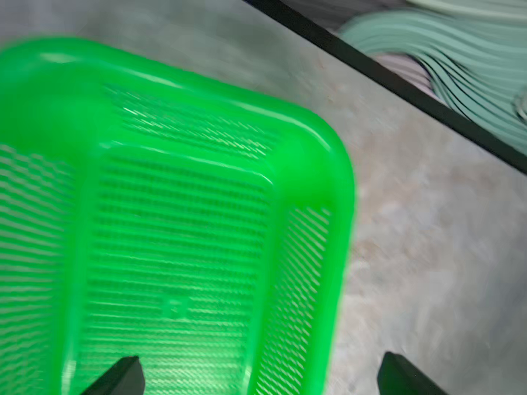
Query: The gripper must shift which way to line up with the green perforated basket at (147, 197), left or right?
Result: left
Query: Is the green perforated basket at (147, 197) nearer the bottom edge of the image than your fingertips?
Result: no
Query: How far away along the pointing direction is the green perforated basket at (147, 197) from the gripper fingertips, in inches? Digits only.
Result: 6.5
